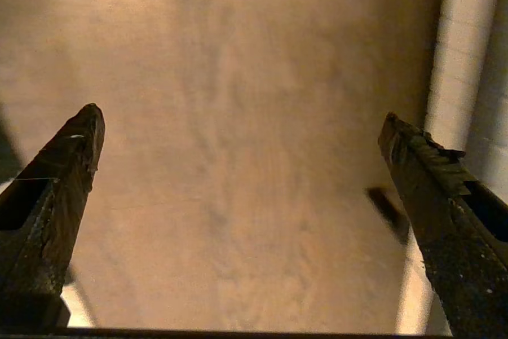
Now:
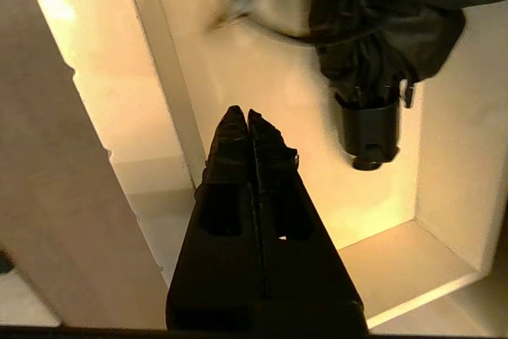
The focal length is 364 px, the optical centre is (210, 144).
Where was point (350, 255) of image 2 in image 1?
out of view
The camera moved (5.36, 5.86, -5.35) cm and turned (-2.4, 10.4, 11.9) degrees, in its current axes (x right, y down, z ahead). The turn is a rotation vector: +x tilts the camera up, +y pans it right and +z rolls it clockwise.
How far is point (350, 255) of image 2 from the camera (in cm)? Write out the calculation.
Same point in image 1: out of view, so can't triangulate
Depth: about 31.4 cm
